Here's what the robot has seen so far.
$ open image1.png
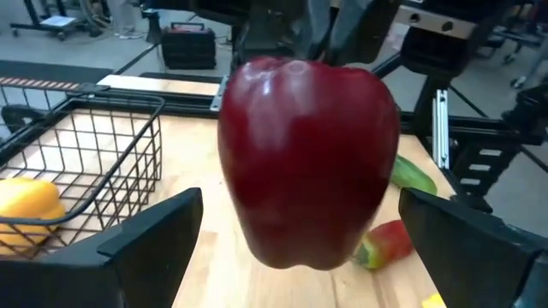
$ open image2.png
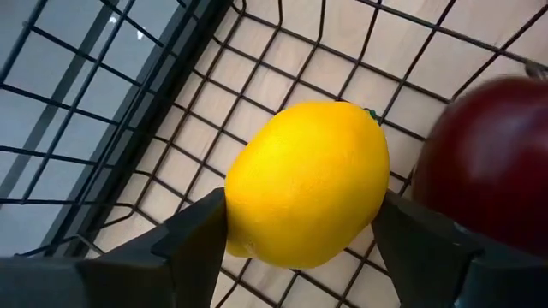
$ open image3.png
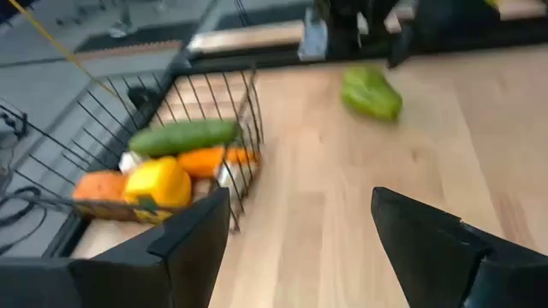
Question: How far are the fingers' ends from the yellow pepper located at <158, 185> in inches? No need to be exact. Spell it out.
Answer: Eleven inches

